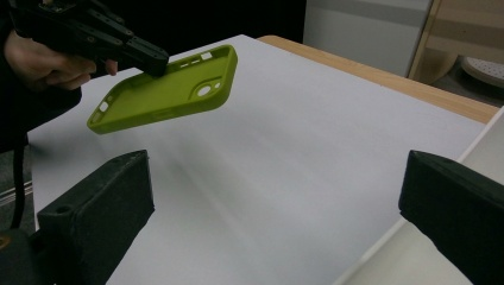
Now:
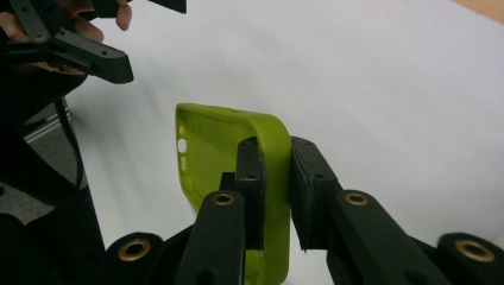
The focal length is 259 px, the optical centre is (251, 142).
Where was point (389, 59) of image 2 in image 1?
[325, 111]
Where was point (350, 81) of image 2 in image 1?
[297, 125]
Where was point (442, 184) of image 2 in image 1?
[378, 191]
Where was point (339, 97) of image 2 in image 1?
[289, 136]
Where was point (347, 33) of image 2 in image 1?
[293, 96]
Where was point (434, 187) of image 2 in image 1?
[372, 193]
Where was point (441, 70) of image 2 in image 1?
[364, 117]
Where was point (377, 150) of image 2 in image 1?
[323, 170]
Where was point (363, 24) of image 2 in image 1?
[304, 91]
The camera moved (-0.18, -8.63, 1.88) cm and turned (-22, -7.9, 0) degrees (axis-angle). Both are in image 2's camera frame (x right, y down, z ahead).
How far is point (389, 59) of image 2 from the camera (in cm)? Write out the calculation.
Match in image 1: (325, 111)
Lens distortion: small
Corrected for the turn = (325, 111) rotated by (22, 7.9, 0) degrees = (379, -6)
Shift in y = -6 - 59 = -65 px
Pixels from centre = -6 - 142 = -148 px
Depth = (focal length × move down - pixels from centre × move ahead) / shift = (259 × (-8.63) - (-148) × 1.88) / (-65) = (-2235.17 - (-278.24)) / (-65) = -1956.93 / (-65) = 30.1 cm
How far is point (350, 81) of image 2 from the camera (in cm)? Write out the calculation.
Match in image 1: (297, 125)
Lens distortion: small
Corrected for the turn = (297, 125) rotated by (22, 7.9, 0) degrees = (343, 14)
Shift in y = 14 - 81 = -67 px
Pixels from centre = 14 - 142 = -128 px
Depth = (focal length × move down - pixels from centre × move ahead) / shift = (259 × (-8.63) - (-128) × 1.88) / (-67) = (-2235.17 - (-240.64)) / (-67) = -1994.53 / (-67) = 29.8 cm
